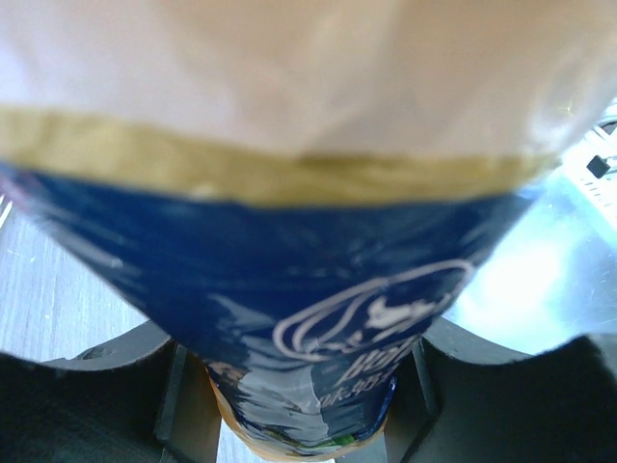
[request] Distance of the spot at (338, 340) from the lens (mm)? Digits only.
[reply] 66
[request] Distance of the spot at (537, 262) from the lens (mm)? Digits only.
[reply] 495
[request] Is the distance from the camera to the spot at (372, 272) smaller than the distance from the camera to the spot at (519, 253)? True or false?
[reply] true
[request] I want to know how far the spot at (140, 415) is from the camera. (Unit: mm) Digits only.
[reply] 67
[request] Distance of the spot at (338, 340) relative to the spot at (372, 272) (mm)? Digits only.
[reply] 16
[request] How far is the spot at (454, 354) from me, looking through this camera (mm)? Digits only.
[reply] 70
